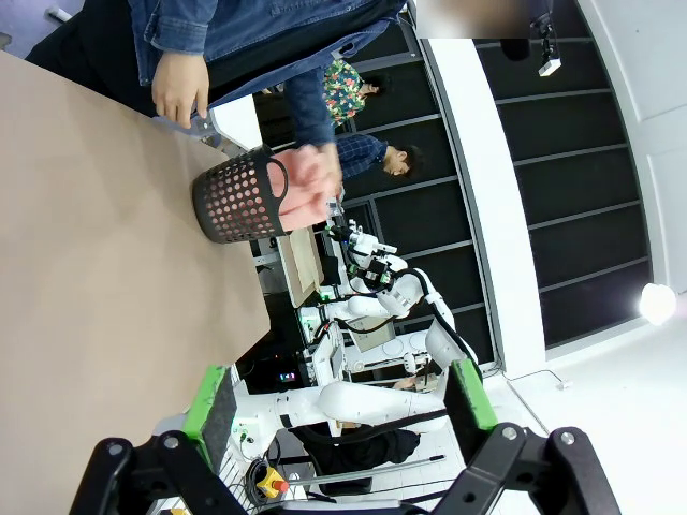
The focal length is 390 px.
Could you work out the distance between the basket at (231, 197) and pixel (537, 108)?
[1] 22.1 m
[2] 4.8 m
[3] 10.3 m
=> 2
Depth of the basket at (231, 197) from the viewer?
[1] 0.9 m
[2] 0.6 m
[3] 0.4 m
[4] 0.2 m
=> 1
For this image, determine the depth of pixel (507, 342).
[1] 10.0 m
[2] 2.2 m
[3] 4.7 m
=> 3
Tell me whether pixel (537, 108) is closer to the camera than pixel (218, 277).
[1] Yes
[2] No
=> 2
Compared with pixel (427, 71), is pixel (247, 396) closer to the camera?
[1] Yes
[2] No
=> 1
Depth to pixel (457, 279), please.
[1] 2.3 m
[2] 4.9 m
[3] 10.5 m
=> 2
